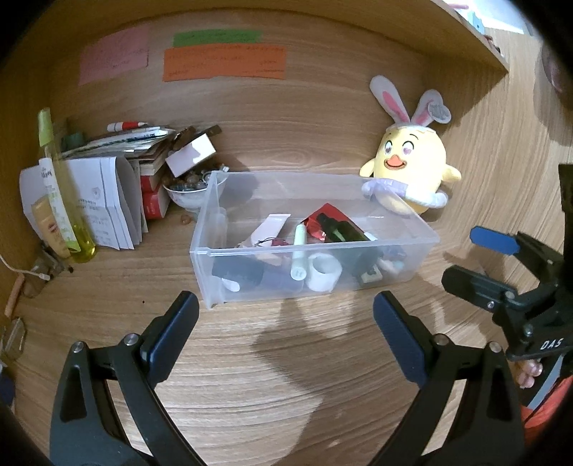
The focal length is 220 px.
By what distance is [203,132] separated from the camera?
0.29 metres

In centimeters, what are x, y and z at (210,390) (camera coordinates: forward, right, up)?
(13.6, -6.2, -12.9)

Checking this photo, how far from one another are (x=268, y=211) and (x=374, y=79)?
0.33 metres

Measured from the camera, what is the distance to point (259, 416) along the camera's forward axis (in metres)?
0.12

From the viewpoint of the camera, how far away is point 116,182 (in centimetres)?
19.0

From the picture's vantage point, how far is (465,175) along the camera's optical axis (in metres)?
0.31

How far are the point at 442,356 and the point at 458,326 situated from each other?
225 millimetres

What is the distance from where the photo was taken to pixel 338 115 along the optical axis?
373 mm

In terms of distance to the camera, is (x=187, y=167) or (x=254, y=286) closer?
(x=254, y=286)

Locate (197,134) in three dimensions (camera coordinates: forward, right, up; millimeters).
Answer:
(287, -134, 145)

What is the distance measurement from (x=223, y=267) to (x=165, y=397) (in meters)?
0.13

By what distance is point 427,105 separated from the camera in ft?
1.06

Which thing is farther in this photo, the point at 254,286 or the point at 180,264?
the point at 180,264

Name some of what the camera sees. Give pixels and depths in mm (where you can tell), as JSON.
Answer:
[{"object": "white tube", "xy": [268, 229], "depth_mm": 287}, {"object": "yellow-green spray bottle", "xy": [61, 201]}, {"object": "bowl", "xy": [189, 193], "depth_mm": 285}, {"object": "pale marker", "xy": [299, 254], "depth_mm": 181}, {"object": "clear plastic bin", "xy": [424, 238]}]

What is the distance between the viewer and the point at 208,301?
0.20 metres

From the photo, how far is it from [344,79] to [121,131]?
41.1 centimetres

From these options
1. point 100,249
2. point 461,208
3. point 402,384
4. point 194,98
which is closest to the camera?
point 402,384

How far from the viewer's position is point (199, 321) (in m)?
0.19
